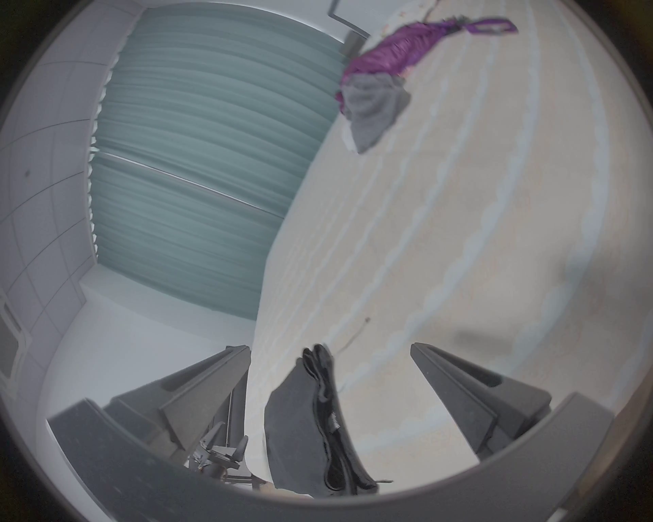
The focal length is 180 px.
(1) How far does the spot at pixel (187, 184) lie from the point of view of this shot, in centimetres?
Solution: Roughly 130.0 centimetres.
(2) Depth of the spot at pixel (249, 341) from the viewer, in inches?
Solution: Roughly 84.5 inches.
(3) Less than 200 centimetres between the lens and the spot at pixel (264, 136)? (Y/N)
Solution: Y.
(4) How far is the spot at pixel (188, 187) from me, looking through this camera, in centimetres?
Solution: Roughly 131.8 centimetres.
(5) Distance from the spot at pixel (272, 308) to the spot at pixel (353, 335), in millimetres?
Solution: Roughly 528 millimetres.
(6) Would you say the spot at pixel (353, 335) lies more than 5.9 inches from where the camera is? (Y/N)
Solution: Y.
